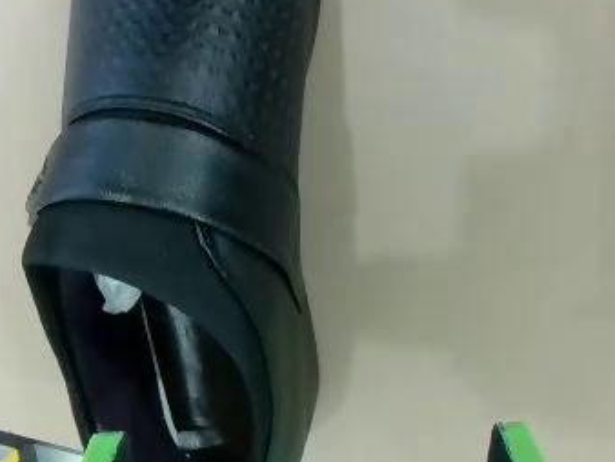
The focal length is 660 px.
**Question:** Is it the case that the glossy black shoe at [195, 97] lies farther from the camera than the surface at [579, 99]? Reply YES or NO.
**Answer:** NO

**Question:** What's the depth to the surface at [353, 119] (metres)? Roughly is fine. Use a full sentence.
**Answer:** The surface at [353, 119] appears at a camera distance of 0.23 metres.

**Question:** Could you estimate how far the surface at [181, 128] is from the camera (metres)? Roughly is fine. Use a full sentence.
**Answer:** Along the camera's viewing axis, the surface at [181, 128] is 0.16 metres out.

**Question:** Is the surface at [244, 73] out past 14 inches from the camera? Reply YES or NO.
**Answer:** NO

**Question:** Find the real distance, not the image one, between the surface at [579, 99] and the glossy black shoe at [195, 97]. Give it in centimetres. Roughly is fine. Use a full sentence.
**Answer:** Measured point to point, the surface at [579, 99] and the glossy black shoe at [195, 97] are 13 centimetres apart.

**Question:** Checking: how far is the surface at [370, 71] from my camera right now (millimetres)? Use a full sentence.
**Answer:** The surface at [370, 71] is at a depth of 221 millimetres.

